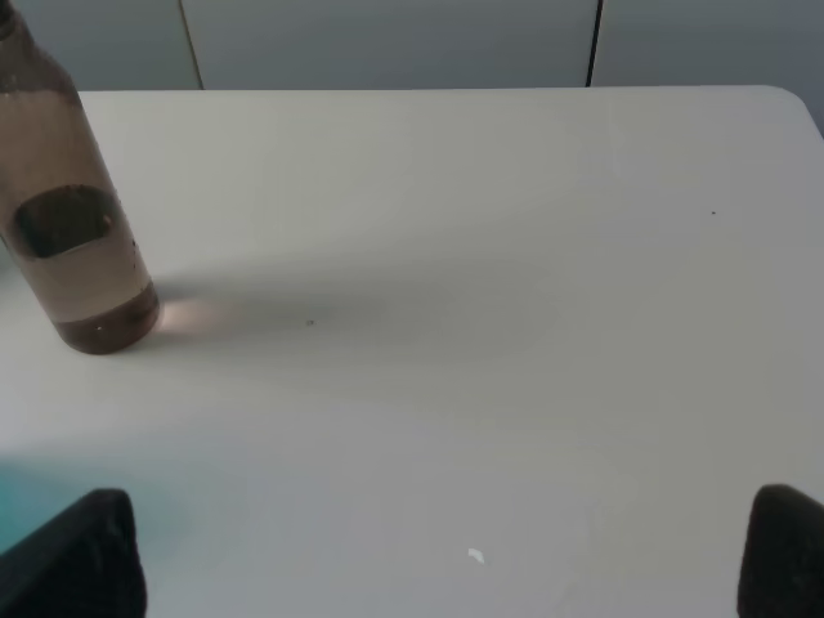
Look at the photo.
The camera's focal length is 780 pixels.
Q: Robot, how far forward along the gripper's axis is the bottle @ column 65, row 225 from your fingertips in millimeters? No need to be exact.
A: That'd be 303 mm.
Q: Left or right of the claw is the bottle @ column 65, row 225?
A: Going by the photo, left.
